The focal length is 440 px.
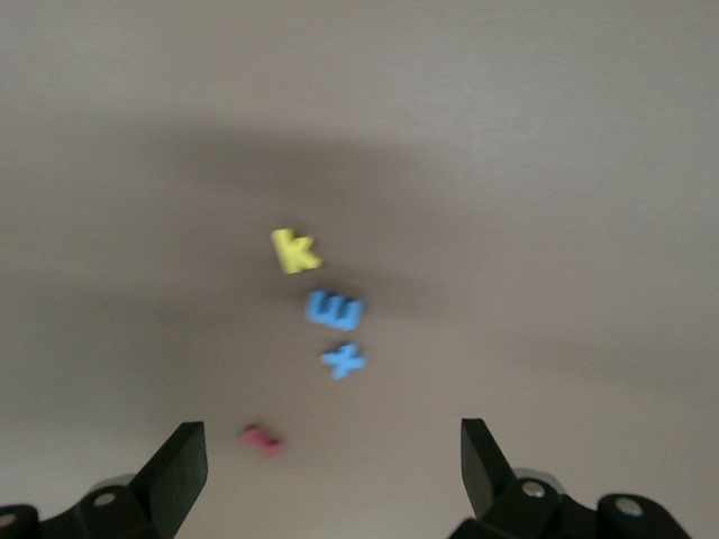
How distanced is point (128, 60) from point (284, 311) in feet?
0.66

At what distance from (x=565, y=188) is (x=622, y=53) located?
0.279ft

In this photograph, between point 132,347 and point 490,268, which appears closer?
point 490,268

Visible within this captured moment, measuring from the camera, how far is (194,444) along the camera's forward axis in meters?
0.14

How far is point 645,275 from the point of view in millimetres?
301

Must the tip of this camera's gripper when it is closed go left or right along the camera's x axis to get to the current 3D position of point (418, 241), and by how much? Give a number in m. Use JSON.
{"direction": "right", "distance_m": 0.050}

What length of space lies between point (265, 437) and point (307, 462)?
0.04 metres

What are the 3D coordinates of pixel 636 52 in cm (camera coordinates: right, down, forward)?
(16.7, -13.3, 26.1)

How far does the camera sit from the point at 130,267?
0.33 m

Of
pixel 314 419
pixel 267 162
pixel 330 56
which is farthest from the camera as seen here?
pixel 314 419

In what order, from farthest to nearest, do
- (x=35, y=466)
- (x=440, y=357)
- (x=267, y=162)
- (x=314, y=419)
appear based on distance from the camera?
(x=35, y=466), (x=314, y=419), (x=440, y=357), (x=267, y=162)

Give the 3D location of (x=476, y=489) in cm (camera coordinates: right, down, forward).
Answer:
(3.4, 6.4, 12.8)

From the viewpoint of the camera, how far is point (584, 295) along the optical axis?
1.013 ft

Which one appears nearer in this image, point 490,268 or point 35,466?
point 490,268

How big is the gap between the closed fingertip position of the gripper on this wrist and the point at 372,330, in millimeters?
168

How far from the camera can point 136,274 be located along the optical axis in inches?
13.02

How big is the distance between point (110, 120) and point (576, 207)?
0.32 metres

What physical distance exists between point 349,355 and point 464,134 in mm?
177

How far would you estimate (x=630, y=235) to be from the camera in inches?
11.58

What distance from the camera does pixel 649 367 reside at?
322 mm

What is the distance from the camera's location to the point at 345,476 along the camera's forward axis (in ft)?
1.22

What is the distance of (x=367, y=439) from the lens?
36.0 cm

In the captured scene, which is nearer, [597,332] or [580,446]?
[597,332]

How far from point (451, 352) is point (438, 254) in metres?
0.08

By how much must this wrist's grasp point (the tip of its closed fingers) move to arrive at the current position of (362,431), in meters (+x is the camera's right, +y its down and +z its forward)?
(0.011, 0.073, 0.194)

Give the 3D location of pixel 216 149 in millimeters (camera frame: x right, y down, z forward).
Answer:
(-100, -84, 298)

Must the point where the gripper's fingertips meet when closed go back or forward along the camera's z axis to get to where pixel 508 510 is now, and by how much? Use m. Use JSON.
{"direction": "back", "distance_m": 0.067}
